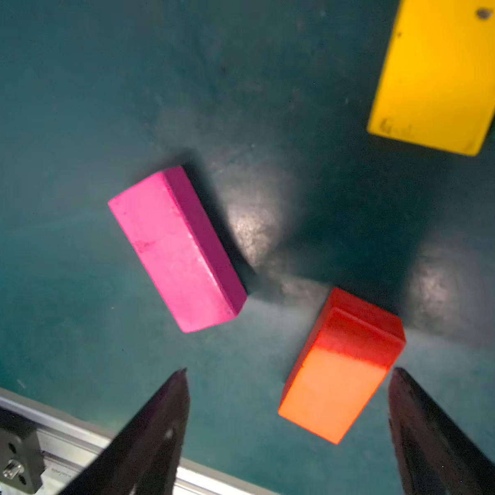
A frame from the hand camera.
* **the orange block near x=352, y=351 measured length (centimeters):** 6
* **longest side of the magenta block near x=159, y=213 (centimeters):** 6
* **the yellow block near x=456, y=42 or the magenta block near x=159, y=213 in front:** yellow block
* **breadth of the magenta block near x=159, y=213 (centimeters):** 3
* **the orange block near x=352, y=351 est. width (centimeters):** 3
